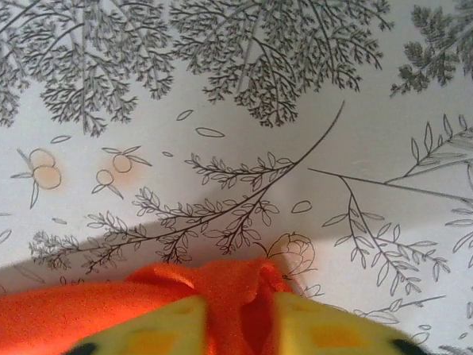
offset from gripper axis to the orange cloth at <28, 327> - 3.1 inches left and 0.9 inches down.
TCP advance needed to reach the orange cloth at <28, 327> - 0.5 inches.
